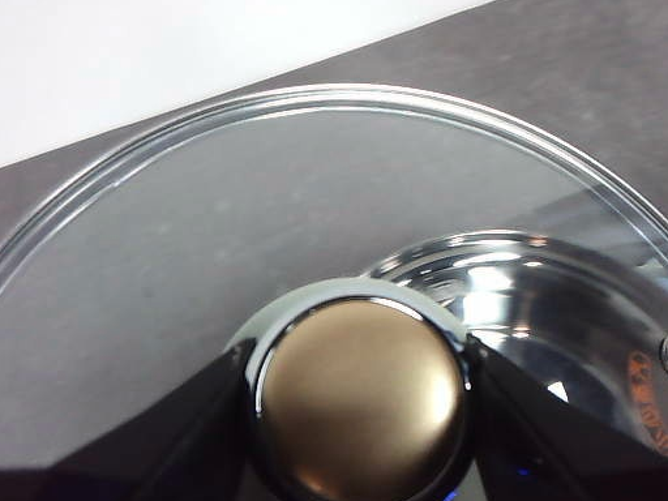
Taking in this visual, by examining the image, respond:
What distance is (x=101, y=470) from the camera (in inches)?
3.17

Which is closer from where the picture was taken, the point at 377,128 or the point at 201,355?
the point at 201,355

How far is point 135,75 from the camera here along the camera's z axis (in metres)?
0.731

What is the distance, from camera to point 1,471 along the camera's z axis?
60 mm

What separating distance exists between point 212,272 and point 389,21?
1.463 ft

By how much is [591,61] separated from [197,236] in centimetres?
52.6

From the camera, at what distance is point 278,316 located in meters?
0.116

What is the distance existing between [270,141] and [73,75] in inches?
9.41

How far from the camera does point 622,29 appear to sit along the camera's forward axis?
76.5 centimetres

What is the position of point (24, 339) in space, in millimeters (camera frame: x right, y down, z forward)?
(-290, 84, 575)

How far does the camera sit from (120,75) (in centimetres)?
72.5

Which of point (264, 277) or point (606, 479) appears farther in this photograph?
point (264, 277)

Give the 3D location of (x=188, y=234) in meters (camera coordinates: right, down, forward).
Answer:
(-0.154, -0.017, 0.635)

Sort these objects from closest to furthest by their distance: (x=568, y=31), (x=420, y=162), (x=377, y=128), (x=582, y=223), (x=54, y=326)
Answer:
(x=582, y=223) < (x=54, y=326) < (x=420, y=162) < (x=377, y=128) < (x=568, y=31)

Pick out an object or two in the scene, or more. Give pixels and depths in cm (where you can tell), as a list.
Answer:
- steamer (518, 313)
- lid (193, 248): 62.1 cm

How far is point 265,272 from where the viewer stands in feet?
1.917

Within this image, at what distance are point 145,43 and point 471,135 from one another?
0.620 metres

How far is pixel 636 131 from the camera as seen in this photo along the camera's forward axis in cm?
63.8
